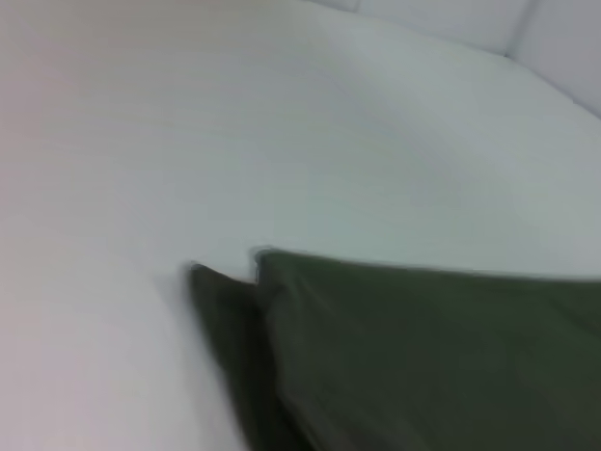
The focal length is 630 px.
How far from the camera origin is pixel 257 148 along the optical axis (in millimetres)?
511

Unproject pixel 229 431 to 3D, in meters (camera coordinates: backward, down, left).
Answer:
(-0.266, 0.086, 0.029)

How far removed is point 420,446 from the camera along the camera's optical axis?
0.295 metres

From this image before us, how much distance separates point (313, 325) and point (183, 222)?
0.105 meters

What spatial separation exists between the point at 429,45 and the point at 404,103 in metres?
0.419

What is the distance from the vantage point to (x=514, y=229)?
0.561m

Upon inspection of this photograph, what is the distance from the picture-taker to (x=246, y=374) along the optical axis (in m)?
0.295

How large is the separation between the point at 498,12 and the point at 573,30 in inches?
5.70

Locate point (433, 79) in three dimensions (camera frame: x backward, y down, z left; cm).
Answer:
(-93.9, -21.6, -19.6)

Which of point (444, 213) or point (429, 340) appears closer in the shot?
point (429, 340)

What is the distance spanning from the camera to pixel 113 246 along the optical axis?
34.0 centimetres

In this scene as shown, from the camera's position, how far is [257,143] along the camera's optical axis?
1.702 feet

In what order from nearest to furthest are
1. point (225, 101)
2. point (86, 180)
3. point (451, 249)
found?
point (86, 180) → point (451, 249) → point (225, 101)

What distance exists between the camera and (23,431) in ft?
0.764

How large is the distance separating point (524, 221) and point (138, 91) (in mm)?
362

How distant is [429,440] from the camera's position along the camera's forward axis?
0.301m

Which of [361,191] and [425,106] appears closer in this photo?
[361,191]

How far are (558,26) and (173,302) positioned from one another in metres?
1.154

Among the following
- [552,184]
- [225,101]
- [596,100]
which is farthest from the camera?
[596,100]

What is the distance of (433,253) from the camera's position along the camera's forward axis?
466 mm

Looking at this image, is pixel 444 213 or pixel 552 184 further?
pixel 552 184

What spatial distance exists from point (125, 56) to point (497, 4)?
91.1 cm

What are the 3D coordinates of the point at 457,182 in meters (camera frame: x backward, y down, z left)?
(-0.609, -0.041, -0.151)
